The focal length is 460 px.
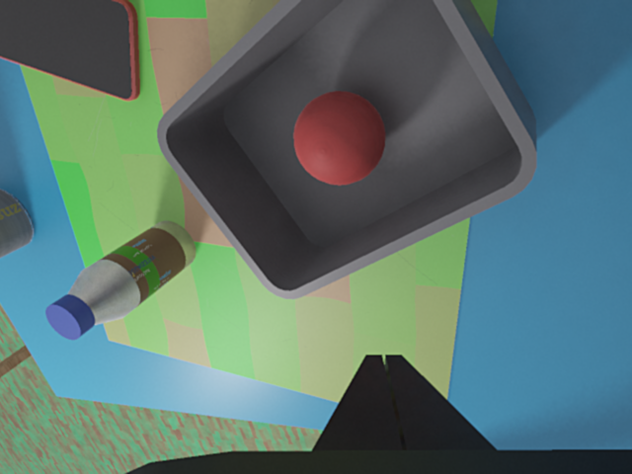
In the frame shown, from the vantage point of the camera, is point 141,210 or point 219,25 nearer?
point 219,25

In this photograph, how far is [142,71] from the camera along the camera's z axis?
0.361 metres

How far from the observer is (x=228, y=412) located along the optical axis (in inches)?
20.54

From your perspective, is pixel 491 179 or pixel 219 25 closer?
pixel 491 179

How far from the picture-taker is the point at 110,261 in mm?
362

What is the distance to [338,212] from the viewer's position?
0.345 metres

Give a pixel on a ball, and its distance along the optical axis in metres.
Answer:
[340, 137], 0.259 metres

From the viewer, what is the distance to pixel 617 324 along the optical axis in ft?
0.990

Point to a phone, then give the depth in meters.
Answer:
(68, 40), 0.365 meters

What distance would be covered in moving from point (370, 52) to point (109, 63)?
20.4cm

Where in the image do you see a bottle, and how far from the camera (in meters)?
[122, 279], 0.355 meters

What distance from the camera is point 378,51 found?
282mm

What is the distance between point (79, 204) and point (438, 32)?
365 mm

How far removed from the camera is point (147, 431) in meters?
2.253

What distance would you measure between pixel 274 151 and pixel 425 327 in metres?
0.180

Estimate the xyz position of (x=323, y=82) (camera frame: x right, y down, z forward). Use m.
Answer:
(0.005, -0.102, 0.305)

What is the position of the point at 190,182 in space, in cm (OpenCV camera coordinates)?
(-8.0, -3.5, 30.3)

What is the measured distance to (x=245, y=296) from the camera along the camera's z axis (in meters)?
0.428

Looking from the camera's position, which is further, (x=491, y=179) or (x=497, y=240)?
(x=497, y=240)

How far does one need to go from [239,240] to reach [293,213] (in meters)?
0.064

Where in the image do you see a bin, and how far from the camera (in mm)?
[416, 103], 286 mm
